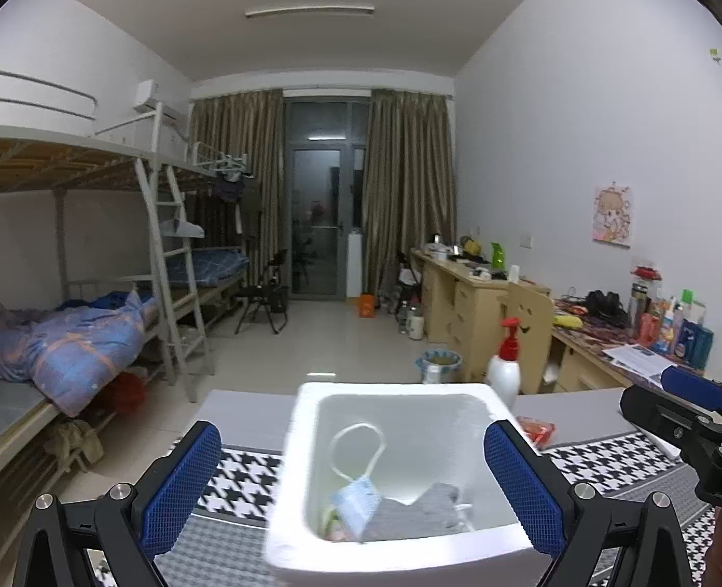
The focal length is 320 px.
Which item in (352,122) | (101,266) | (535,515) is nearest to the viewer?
(535,515)

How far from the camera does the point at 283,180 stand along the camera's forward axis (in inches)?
138.07

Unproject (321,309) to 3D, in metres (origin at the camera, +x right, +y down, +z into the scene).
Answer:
(-0.441, 0.180, 3.599)

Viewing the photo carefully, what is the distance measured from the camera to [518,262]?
2199mm

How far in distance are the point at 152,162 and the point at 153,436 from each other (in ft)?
4.934

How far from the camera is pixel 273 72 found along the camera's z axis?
3.191m

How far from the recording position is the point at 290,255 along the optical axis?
12.563ft

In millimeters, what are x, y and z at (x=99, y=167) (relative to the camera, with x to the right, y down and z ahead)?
(-1512, -803, 1305)

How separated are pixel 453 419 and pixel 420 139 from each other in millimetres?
3779

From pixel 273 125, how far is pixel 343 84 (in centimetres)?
97.3

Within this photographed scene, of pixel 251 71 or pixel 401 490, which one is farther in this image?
pixel 251 71

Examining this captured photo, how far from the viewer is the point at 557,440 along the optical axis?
395 millimetres

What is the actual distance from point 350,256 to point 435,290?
1.490m

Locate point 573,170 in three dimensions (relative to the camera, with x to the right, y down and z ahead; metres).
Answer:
(1.238, -0.758, 1.474)

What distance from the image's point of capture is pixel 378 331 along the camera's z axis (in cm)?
293.4

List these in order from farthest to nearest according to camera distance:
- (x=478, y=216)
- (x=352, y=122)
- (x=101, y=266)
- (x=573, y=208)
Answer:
(x=352, y=122) → (x=478, y=216) → (x=101, y=266) → (x=573, y=208)

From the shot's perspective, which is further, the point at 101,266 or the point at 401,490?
the point at 101,266

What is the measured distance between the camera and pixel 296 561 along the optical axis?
0.327ft

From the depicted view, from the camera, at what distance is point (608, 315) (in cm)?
108.4

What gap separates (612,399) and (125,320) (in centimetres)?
172.4

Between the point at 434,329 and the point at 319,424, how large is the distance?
8.108 feet

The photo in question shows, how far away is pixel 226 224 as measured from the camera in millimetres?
3497
